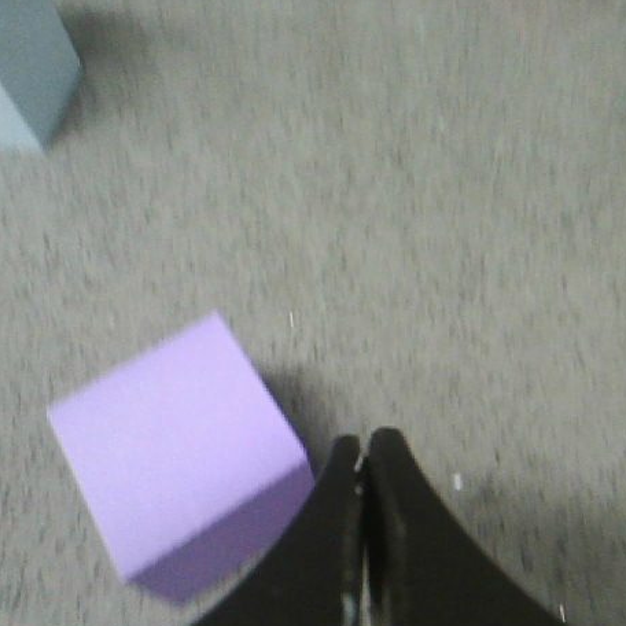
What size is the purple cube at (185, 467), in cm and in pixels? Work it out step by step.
True span ≈ 7.9 cm
Edges: (126, 364), (240, 562)
Span in pixels = √((240 − 126)² + (562 − 364)²) = 228 px
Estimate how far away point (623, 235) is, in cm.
31.3
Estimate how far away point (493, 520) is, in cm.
25.1
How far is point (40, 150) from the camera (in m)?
0.342
